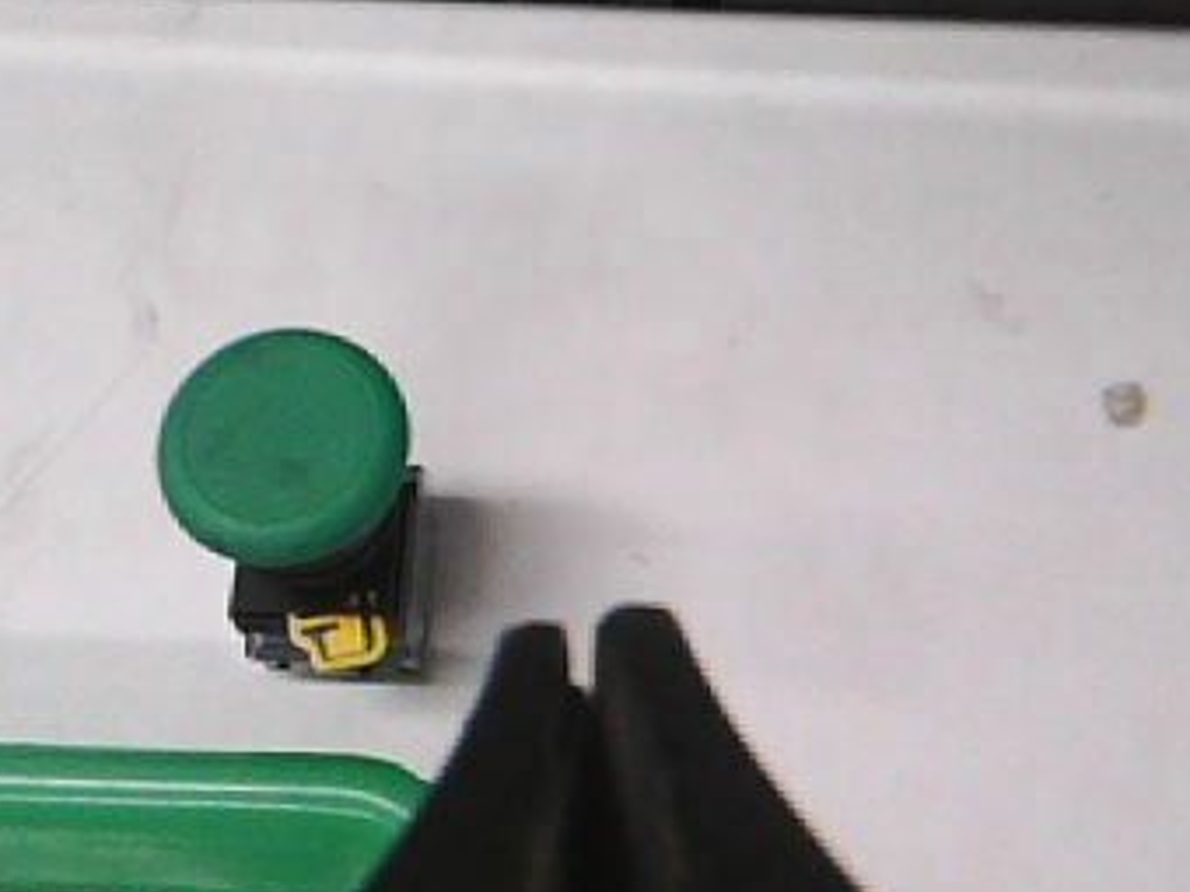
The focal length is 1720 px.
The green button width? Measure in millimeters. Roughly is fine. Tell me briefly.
The green button has a width of 37 mm.
